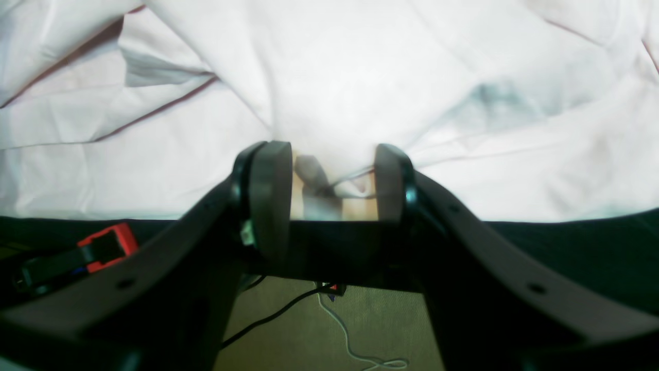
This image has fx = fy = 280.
Seen from the camera, the spot at pixel (218,81) lies at a depth of 16 centimeters.
In camera coordinates, the spot at pixel (136,73) has a depth of 16 centimeters.
From the viewpoint of this photo, the spot at pixel (547,98) is 12 centimeters away.
The spot at pixel (6,48) is at a depth of 19 centimeters.
The camera is separated from the spot at pixel (429,186) by 9 centimeters.
The Euclidean distance from the spot at pixel (169,43) to the spot at pixel (218,81) measures 3 centimeters.
Of the spot at pixel (169,43) and the spot at pixel (195,232), the more distant from the viewpoint is the spot at pixel (169,43).
